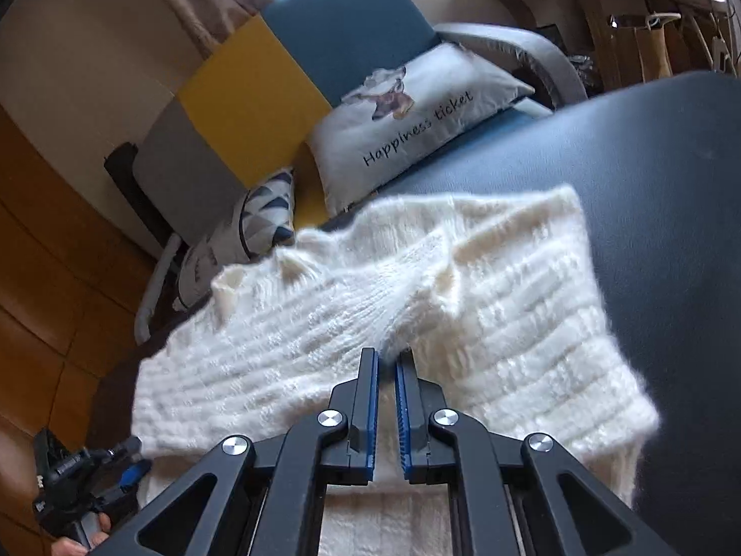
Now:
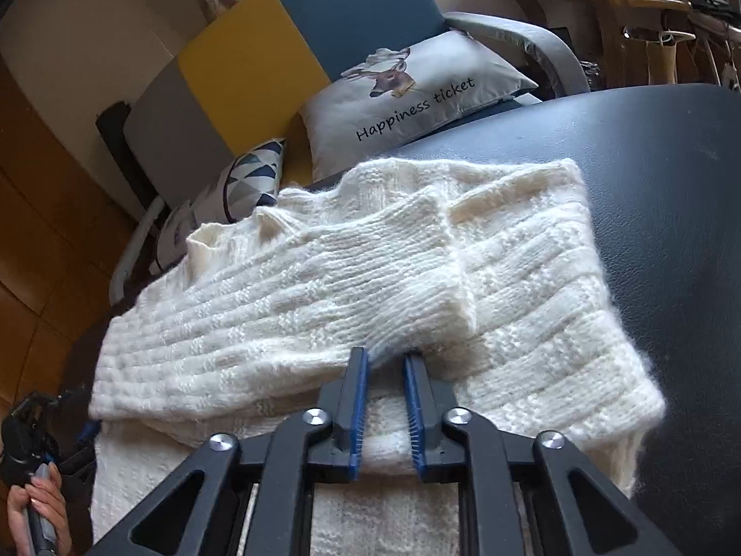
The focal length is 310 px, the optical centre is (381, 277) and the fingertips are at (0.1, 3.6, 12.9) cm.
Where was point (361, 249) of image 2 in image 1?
[376, 286]
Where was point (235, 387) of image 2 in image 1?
[274, 422]
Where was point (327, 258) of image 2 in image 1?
[346, 297]
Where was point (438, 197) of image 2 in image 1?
[446, 237]
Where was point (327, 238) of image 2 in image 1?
[349, 281]
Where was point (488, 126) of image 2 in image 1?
[489, 150]
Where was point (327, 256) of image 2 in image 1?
[346, 295]
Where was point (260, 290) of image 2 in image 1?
[291, 333]
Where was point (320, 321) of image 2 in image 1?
[338, 353]
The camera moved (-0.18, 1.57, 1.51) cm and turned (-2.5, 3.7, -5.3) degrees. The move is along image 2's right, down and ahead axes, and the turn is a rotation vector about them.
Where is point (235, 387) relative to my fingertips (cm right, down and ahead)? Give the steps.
Match in image 1: (274, 422)
Lens distortion: too large to triangulate
Depth: about 14.0 cm
Right of the camera: about -7.5 cm
Down from the camera: about 5.7 cm
Offset = (right, down, depth) - fingertips = (-7.5, 5.7, 14.0) - (0.1, 3.6, 12.9) = (-7.6, 2.1, 1.1) cm
Would the fingertips close on that exact spot? no
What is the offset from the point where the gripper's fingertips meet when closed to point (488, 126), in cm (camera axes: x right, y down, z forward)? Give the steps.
Match in image 1: (489, 150)
Lens distortion: too large to triangulate
Depth: about 22.1 cm
Right of the camera: about 8.8 cm
Down from the camera: about -12.4 cm
Offset = (right, down, depth) - fingertips = (8.8, -12.4, 22.1) - (0.1, 3.6, 12.9) = (8.7, -16.0, 9.2) cm
Would the fingertips close on that exact spot? no
